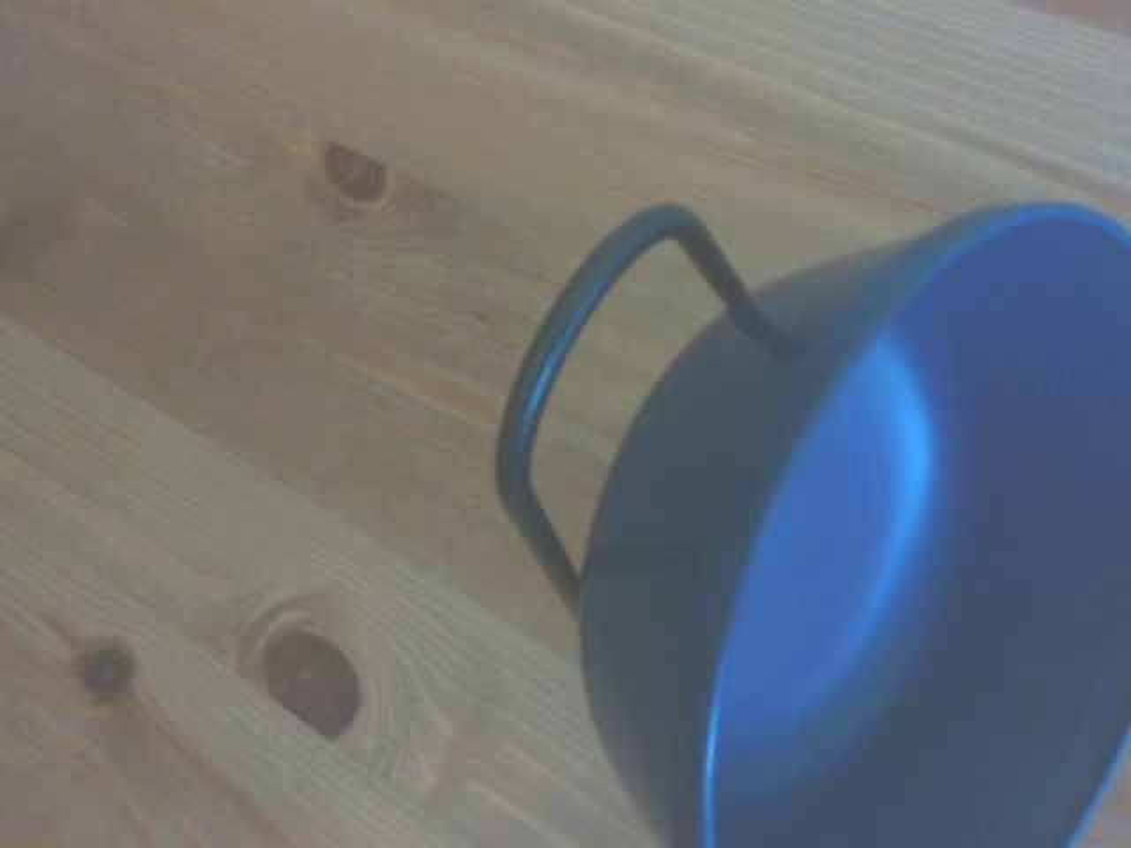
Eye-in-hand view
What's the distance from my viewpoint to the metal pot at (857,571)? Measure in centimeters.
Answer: 23.0 cm
